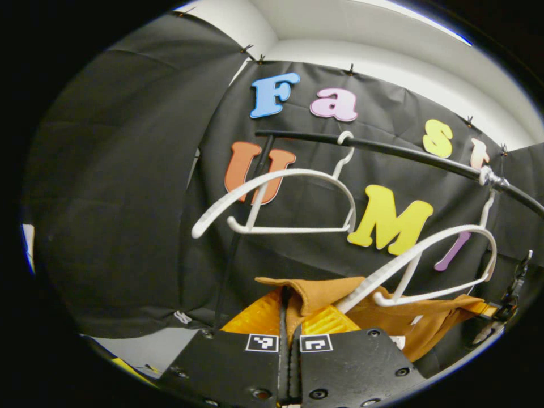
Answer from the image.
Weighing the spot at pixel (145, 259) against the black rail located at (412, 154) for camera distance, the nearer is the black rail located at (412, 154).
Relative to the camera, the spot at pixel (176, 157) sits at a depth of 70.9 cm.
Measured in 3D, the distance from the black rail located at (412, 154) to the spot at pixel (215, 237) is 83.9 cm.
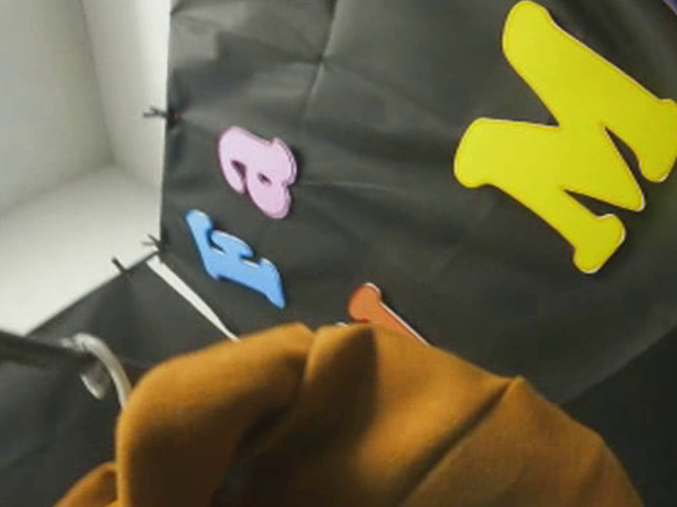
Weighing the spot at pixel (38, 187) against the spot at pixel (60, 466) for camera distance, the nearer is the spot at pixel (60, 466).
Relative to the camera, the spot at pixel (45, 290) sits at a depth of 153.0 cm.
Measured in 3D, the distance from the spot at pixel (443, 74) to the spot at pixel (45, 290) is 175.2 cm.
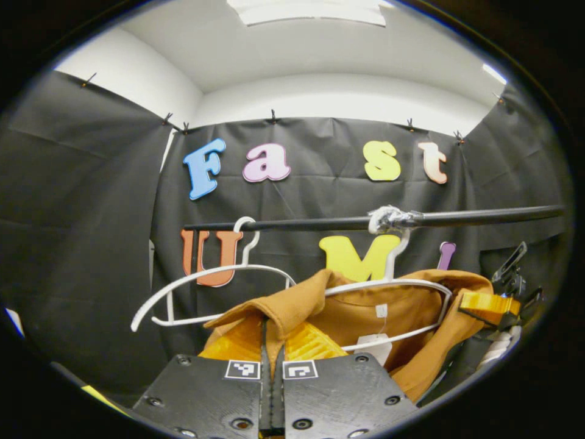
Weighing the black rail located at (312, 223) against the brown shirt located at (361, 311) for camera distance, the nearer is the brown shirt.
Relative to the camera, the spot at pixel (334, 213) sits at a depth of 76.2 cm.
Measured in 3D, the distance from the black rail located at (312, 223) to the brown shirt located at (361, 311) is 13.0 cm.
